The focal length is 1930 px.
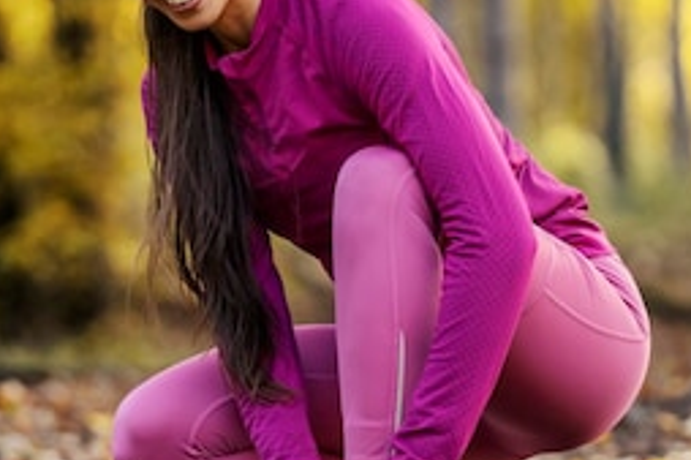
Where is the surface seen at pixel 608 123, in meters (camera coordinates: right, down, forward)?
(3.75, -1.52, 27.53)

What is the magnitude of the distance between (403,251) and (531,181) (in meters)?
0.49

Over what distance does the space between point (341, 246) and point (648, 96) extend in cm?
4471

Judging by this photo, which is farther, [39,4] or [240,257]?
[39,4]

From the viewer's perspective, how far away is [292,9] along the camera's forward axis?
359 cm

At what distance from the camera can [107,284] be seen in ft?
34.7

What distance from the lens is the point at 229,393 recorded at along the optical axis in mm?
3775

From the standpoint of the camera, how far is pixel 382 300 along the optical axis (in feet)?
11.4

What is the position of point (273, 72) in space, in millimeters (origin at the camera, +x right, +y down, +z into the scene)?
(-136, -297, 3625)

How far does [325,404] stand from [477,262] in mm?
604

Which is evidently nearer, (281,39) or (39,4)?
(281,39)

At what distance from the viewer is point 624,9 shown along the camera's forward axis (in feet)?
119

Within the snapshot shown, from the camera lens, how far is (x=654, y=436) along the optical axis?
22.1 ft

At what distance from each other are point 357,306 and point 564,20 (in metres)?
36.4

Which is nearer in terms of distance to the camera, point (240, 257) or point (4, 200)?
point (240, 257)

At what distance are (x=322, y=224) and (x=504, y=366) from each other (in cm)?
45

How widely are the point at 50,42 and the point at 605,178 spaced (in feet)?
55.9

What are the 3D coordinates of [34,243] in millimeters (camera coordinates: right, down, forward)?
(-1635, 71, 10154)

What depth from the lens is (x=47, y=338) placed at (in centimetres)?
1042

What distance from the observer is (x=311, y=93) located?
362 centimetres

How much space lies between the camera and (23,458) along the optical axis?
6.32 m
